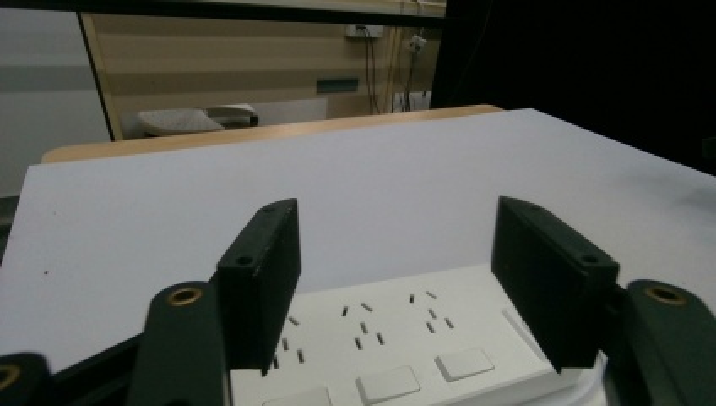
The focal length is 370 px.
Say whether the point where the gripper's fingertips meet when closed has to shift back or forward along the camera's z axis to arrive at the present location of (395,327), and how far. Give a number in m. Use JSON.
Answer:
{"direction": "forward", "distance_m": 0.095}

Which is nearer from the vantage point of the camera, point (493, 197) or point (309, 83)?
point (493, 197)

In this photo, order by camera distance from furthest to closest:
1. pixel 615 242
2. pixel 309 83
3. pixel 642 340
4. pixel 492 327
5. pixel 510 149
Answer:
pixel 309 83 > pixel 510 149 > pixel 615 242 > pixel 492 327 > pixel 642 340

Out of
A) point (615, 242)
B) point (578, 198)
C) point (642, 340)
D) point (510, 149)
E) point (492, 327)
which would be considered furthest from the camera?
point (510, 149)

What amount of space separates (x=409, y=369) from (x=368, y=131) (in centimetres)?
41.4

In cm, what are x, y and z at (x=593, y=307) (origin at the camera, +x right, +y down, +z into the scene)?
(4.5, 2.0, 7.0)

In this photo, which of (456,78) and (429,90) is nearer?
(456,78)

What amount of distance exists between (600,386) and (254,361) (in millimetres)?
230

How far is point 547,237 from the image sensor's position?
8.0 centimetres

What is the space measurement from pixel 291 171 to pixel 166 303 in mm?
356

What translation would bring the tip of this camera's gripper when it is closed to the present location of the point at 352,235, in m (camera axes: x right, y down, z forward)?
(-0.015, 0.021, 0.208)

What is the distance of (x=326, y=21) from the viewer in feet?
4.019

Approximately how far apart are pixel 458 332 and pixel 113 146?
0.470m

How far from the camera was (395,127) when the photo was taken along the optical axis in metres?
0.572

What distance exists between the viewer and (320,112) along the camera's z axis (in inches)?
67.18

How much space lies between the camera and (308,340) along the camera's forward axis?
195 mm

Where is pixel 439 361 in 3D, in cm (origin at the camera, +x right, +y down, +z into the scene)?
(4.2, 8.2, 19.0)

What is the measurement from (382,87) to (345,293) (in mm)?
1655

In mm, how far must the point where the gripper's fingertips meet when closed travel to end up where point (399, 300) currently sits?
125

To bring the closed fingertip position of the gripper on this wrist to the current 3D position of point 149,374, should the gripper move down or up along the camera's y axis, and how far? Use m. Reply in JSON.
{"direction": "down", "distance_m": 0.016}

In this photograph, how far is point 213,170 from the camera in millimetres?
400

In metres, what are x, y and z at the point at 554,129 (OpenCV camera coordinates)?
(0.349, -0.131, 0.648)

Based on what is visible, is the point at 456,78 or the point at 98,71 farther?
the point at 456,78

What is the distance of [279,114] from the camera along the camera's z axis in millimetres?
1634

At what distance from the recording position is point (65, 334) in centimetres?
21.2

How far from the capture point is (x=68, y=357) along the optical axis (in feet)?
0.653

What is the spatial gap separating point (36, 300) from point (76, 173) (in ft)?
0.596
